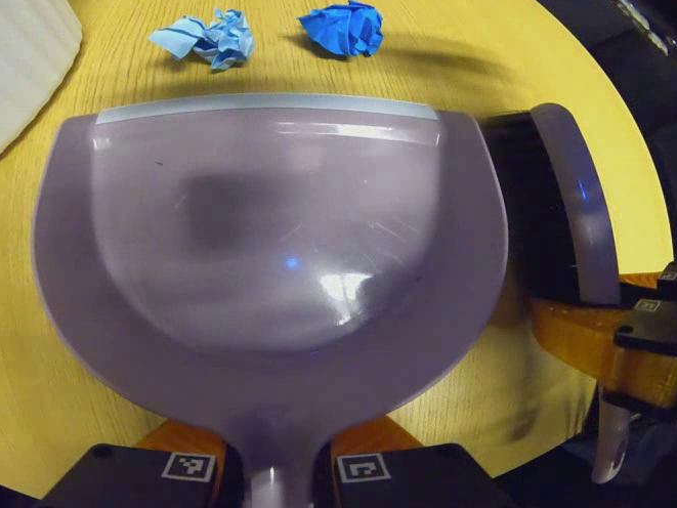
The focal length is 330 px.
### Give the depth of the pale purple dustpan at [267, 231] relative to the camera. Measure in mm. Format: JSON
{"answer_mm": 143}

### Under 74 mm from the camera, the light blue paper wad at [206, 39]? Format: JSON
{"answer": false}

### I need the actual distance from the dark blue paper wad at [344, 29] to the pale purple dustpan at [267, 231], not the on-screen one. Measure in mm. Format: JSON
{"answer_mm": 138}

